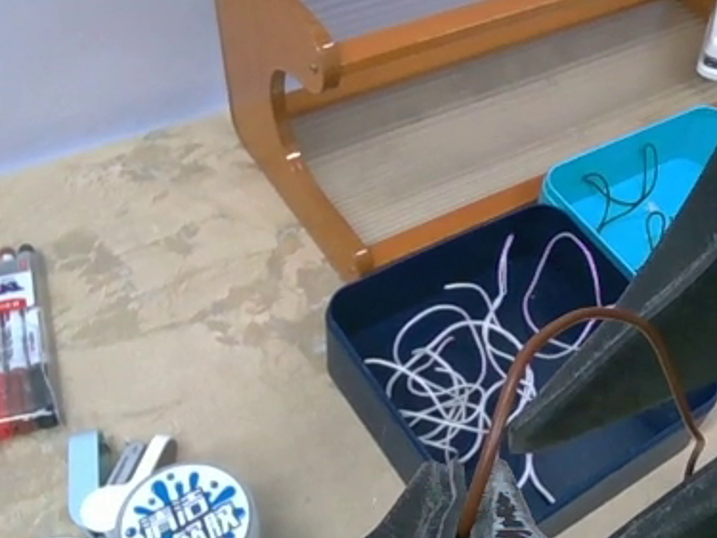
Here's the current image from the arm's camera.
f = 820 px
Please report the distance between the lens and the point at <186, 406>. Give it in centimetres. 52.2 cm.
Which is farther away in this picture, the point at <528, 83> or the point at <358, 253>? The point at <528, 83>.
What's the distance between the point at <186, 406> and the point at <280, 117>? Give it in centimetres. 20.1 cm.
How far does the camera sit from the point at <280, 117>? Give it in centimetres. 58.2 cm.
Give the range difference of the point at <475, 194> relative to the point at <392, 418>. Give it in centimetres. 18.8 cm.
